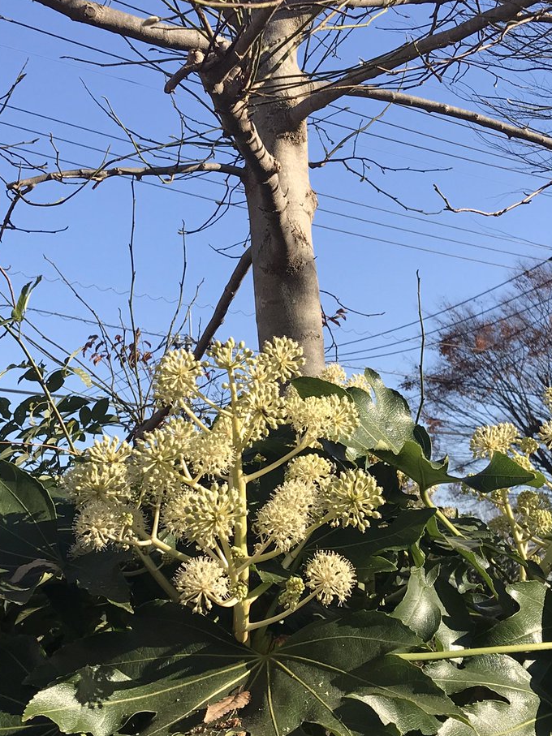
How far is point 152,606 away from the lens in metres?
0.63

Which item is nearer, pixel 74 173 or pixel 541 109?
pixel 74 173

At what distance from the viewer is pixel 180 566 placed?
69cm

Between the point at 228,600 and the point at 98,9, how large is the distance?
54.9 inches

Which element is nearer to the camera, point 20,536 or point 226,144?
point 20,536

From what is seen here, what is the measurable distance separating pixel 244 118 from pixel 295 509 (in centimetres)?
114

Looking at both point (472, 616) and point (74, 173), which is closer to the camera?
point (472, 616)

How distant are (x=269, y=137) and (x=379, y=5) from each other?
0.46 metres

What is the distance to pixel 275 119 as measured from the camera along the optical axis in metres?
2.06

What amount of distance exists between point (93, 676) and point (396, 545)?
0.26 meters

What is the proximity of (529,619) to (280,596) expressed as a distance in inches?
9.6

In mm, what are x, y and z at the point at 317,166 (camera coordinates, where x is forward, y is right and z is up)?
(2527, 129, 622)

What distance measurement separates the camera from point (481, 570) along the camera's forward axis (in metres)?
0.73

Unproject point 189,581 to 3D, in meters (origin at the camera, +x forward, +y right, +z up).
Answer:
(0.57, -0.06, -0.15)

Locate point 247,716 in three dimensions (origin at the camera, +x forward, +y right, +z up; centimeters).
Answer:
(58, -2, -26)

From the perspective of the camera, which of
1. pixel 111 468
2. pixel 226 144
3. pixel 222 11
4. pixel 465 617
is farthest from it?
pixel 226 144

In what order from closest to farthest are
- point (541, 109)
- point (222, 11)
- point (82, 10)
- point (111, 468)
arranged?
point (111, 468) → point (222, 11) → point (82, 10) → point (541, 109)

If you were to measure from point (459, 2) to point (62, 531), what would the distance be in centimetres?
181

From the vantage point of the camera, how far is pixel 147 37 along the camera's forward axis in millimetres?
1633

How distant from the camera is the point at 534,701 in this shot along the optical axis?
2.19ft

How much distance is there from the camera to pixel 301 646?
2.03ft

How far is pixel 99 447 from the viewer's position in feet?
2.02

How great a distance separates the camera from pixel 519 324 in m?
11.2
